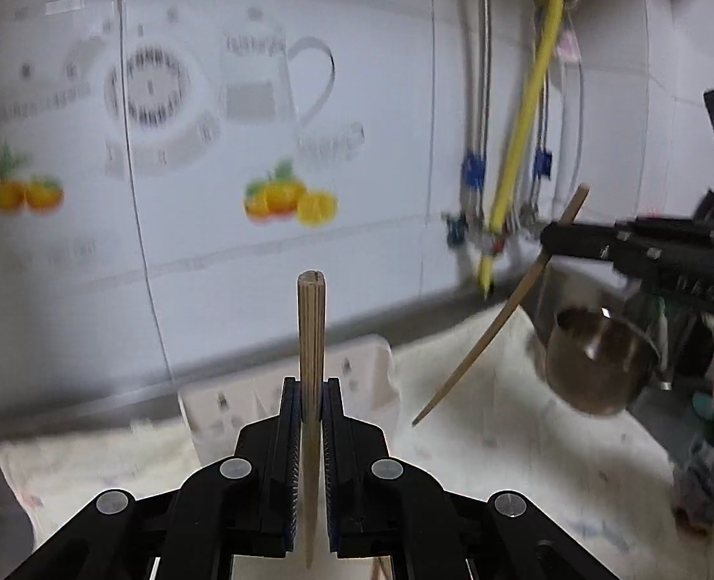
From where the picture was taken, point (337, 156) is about 15.1 inches away.
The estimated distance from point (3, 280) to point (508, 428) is 22.6 inches.
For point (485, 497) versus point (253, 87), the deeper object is point (485, 497).
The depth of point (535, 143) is 19.9 inches.
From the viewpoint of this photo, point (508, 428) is 18.3 inches away.
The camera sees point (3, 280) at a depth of 9.5 inches.
